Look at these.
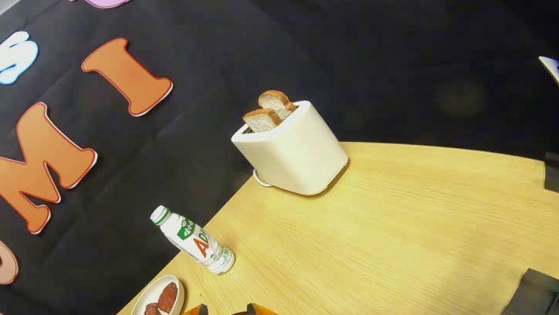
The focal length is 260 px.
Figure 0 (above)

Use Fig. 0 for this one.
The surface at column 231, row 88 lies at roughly 29.8 inches from the camera.
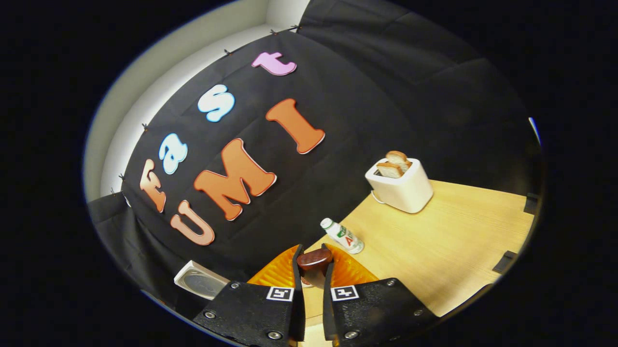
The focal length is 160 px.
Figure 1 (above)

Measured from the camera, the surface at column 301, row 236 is 30.7 inches away.
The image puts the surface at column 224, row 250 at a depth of 28.8 inches.
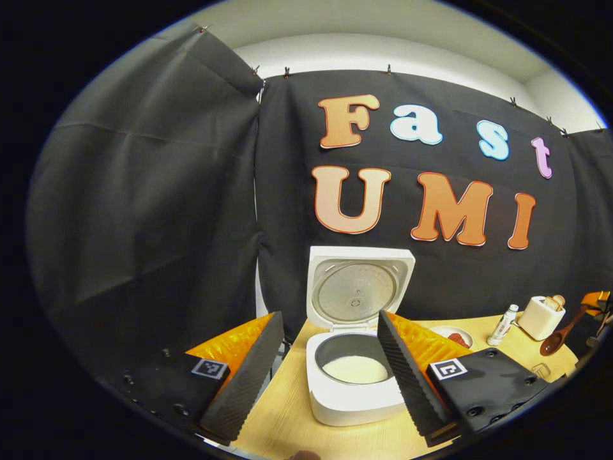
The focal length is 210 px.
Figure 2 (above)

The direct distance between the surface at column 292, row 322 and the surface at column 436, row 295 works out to 30.7 inches.
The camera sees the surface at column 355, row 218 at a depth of 32.1 inches.
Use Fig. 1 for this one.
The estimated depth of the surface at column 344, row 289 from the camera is 2.4 inches.
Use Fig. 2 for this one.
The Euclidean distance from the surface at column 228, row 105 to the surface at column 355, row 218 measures 30.6 inches.
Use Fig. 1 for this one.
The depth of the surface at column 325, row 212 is 30.6 inches.
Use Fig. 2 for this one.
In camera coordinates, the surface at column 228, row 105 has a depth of 25.7 inches.
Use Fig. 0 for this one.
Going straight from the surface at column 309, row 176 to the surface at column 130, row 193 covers 20.7 inches.
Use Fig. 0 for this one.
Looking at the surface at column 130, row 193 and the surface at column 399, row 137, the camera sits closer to the surface at column 130, row 193.
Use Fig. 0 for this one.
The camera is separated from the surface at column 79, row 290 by 20.1 inches.
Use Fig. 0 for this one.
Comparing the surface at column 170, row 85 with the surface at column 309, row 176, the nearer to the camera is the surface at column 309, row 176.
